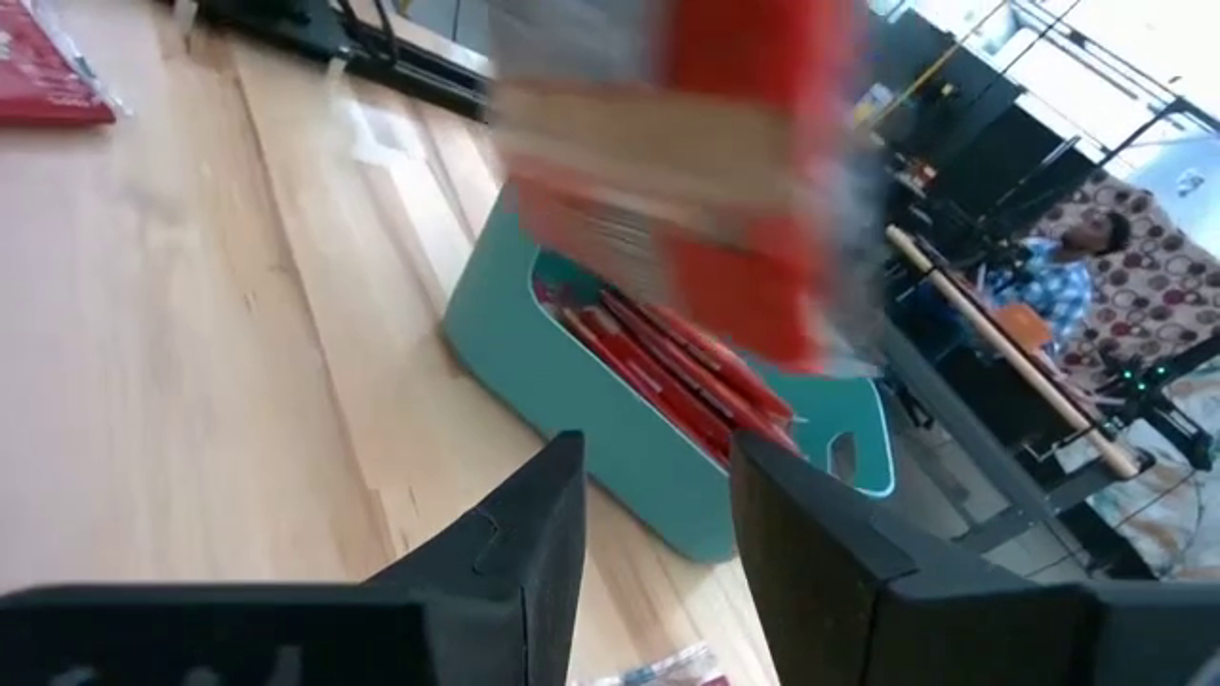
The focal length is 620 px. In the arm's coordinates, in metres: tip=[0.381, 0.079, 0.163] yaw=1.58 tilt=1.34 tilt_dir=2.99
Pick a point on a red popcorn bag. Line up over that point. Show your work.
Red popcorn bag: pixel (52, 94)
Going straight down, the gripper lands: below the picture
Gap right in the picture: about -0.233 m
Gap up in the picture: about 0.236 m
Picture right, in the arm's axes = (cos(yaw), sin(yaw)) = (cos(1.58), sin(1.58)) = (-0.009, 1.000)
Picture up, in the arm's axes = (-sin(yaw), cos(yaw)) = (-1.000, -0.009)
Move = gap right * picture right + gap up * picture up = -0.233 * (-0.009, 1.000) + 0.236 * (-1.000, -0.009) = (-0.234, -0.235) m
New position = tip + move = (0.381, 0.079) + (-0.234, -0.235) = (0.147, -0.156) m
Length of the move = sqrt((-0.234)^2 + (-0.235)^2) = 0.332 m
Already lined up (within 0.02 m)? 0.332 >= 0.02, so no
